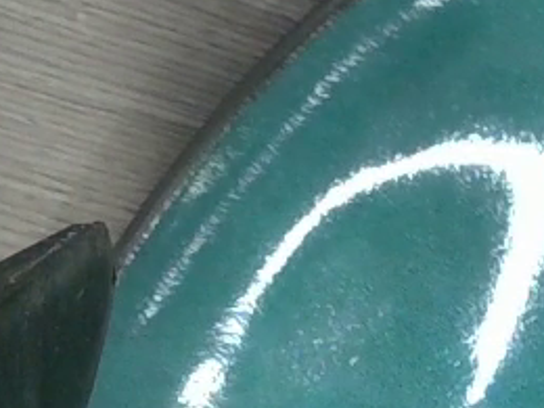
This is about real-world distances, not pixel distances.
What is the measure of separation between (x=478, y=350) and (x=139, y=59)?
3.94 inches

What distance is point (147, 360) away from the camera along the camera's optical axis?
0.194 meters

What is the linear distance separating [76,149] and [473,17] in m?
0.089

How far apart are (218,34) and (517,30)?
0.063m

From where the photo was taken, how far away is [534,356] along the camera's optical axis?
0.210 meters

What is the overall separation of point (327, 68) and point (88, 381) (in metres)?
0.073

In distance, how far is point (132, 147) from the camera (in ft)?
0.659

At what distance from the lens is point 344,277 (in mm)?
195

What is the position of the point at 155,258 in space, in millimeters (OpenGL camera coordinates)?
(-22, -11, -186)

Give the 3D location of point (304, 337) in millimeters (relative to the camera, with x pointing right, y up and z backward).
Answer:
(8, -29, -200)

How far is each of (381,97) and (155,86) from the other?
0.050 metres

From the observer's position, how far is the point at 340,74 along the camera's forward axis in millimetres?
177

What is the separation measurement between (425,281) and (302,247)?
3.0cm

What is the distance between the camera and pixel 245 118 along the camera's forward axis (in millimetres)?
178

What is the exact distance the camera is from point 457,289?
0.201 m

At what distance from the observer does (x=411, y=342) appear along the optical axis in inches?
8.08

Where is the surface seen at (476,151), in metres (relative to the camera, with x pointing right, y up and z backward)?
(0.043, 0.011, -0.187)

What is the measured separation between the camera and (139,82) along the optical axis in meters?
0.196
